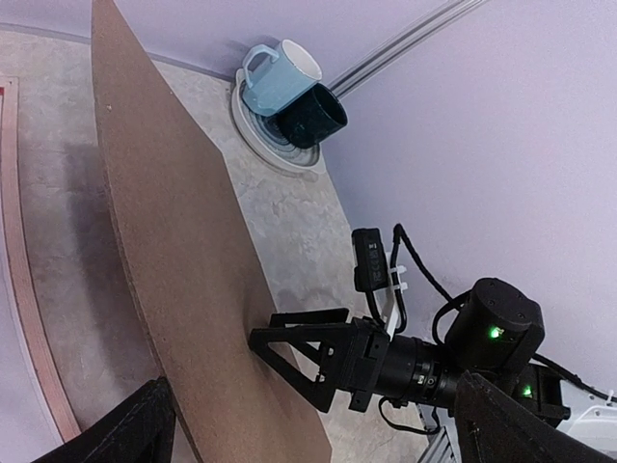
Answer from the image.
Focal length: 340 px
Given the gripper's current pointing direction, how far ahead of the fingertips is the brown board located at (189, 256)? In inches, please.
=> Roughly 3.6 inches.
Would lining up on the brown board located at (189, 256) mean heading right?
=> Nope
